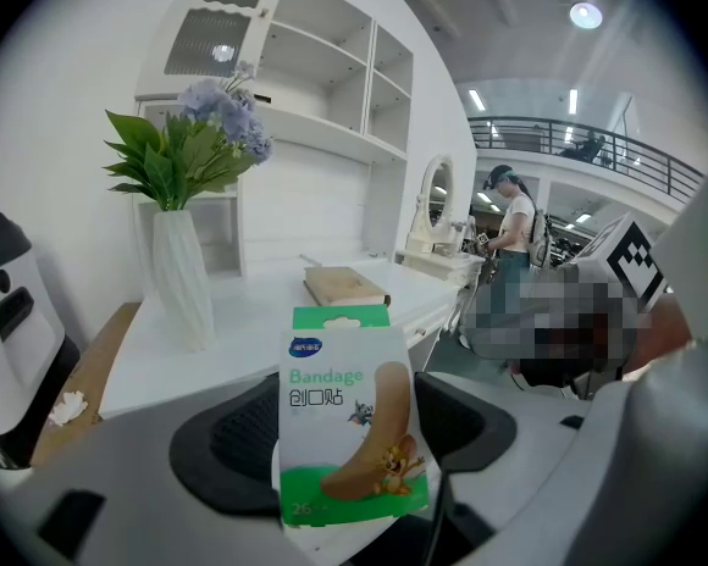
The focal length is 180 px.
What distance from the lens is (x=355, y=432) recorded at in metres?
0.070

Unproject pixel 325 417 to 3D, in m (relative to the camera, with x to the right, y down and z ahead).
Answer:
(-0.013, 0.062, 0.072)

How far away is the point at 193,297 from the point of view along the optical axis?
0.203 metres

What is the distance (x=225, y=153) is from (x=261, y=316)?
28.8 centimetres

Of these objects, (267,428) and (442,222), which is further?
(442,222)

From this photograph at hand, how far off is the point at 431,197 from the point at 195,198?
164.9cm

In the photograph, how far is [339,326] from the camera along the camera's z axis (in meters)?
0.106

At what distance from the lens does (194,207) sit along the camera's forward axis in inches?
19.08

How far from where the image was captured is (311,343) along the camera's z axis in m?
0.092

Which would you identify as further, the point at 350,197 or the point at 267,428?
the point at 350,197

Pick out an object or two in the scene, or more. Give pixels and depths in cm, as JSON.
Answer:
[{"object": "bandage packet", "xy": [348, 408], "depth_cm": 7.6}]

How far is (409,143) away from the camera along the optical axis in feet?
2.422

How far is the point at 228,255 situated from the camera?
61.8 cm

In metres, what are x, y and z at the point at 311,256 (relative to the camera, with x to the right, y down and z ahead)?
(-0.185, -0.117, 0.795)

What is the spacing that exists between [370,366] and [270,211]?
0.759 meters

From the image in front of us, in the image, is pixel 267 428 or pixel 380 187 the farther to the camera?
pixel 380 187

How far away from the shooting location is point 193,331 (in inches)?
8.34

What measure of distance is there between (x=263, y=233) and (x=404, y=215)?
0.988 meters
